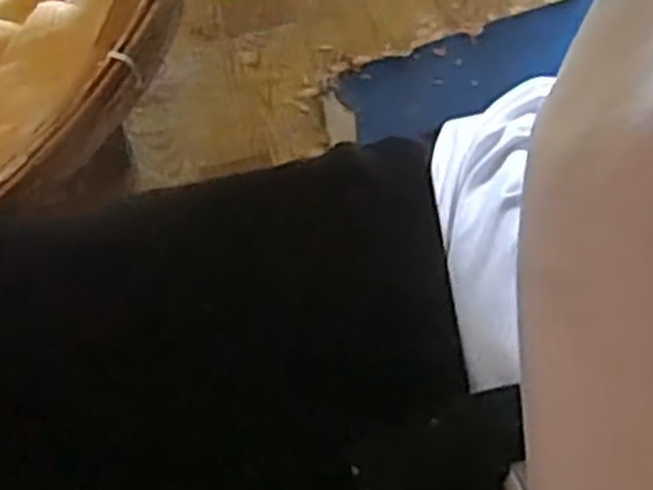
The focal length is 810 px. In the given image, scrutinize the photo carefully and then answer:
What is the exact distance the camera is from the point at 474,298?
0.434 metres

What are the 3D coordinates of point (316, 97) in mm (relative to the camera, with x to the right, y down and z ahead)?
(-14, -184, 1008)

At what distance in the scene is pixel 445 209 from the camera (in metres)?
0.482

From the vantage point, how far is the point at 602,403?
31.5 cm

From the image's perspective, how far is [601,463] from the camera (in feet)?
1.060

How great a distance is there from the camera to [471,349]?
42.9 centimetres

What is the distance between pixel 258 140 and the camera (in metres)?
0.988

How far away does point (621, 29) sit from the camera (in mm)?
288

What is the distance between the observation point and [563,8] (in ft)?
3.645

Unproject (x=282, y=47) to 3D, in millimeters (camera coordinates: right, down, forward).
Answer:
(-56, -251, 1020)

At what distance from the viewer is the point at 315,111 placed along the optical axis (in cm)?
100.3

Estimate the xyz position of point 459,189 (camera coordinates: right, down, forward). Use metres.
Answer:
(0.070, -0.033, 0.481)
